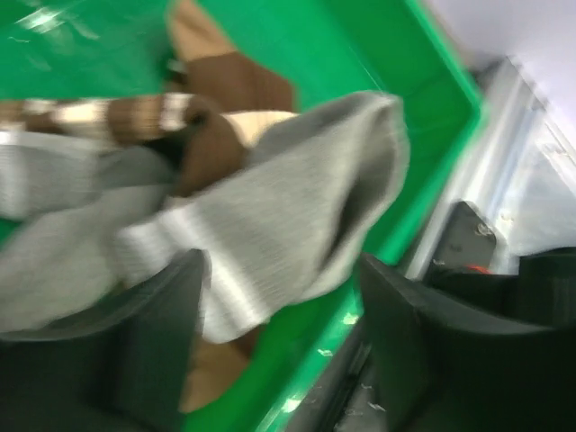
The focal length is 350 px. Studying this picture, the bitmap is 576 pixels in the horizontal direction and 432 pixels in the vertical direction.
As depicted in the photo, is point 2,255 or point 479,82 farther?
point 479,82

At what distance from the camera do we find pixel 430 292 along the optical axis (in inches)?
3.76

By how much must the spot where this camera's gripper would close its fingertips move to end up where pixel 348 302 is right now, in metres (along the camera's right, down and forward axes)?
(0.036, 0.029, 0.046)

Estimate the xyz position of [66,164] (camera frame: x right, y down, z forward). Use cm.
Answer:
(-9.1, -2.2, 14.3)

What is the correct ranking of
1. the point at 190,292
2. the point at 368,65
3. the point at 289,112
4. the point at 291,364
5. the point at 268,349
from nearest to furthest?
the point at 190,292, the point at 291,364, the point at 268,349, the point at 289,112, the point at 368,65

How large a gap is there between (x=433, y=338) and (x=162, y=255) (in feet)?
0.386

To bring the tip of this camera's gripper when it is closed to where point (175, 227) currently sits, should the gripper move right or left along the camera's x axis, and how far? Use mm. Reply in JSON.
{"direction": "left", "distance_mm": 45}

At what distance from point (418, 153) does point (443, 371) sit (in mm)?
249

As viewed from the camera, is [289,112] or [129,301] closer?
[129,301]

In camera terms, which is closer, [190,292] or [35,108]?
[190,292]

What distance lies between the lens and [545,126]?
1.404 ft

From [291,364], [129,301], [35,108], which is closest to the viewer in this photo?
[129,301]

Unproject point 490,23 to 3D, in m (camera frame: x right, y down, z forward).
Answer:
(0.228, -0.220, 0.396)

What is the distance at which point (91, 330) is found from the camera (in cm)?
6.6

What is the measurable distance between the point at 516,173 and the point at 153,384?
42.4cm

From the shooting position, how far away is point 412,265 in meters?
0.303

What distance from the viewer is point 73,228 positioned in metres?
0.147

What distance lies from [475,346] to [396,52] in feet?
0.908

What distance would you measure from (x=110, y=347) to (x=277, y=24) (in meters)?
0.262

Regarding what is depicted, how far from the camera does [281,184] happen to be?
0.149 meters

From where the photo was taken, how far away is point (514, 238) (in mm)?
370

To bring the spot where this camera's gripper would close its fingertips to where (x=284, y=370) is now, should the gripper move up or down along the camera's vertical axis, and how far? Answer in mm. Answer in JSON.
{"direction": "down", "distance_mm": 60}

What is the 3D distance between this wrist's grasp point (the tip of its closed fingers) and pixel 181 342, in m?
0.053

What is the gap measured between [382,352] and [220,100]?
0.165m

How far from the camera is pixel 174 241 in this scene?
0.152 meters

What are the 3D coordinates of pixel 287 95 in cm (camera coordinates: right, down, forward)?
(-0.1, -8.2, 23.8)

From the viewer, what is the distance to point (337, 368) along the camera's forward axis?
256 mm
